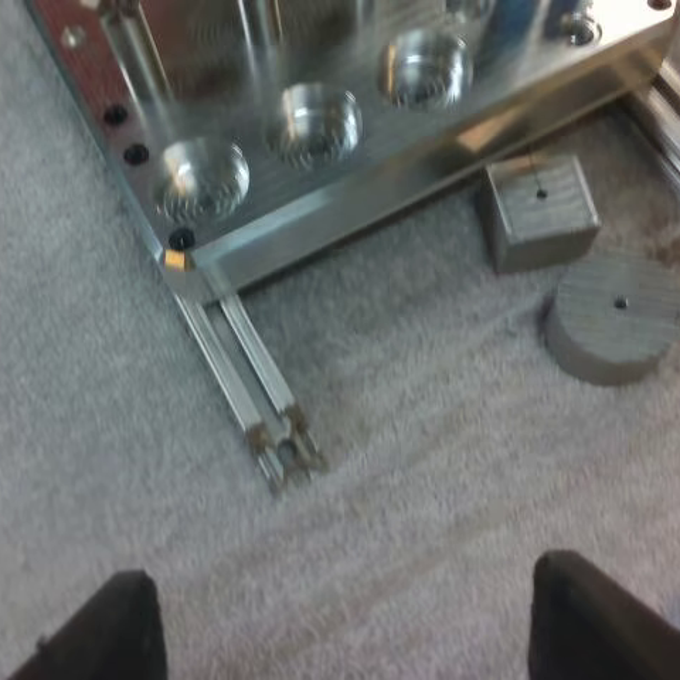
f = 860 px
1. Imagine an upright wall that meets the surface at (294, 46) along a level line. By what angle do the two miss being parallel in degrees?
89°
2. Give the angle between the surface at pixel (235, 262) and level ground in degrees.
85°
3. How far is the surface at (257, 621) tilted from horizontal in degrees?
0°
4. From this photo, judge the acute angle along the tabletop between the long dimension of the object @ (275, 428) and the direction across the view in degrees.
62°
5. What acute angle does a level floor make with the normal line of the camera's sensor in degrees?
66°
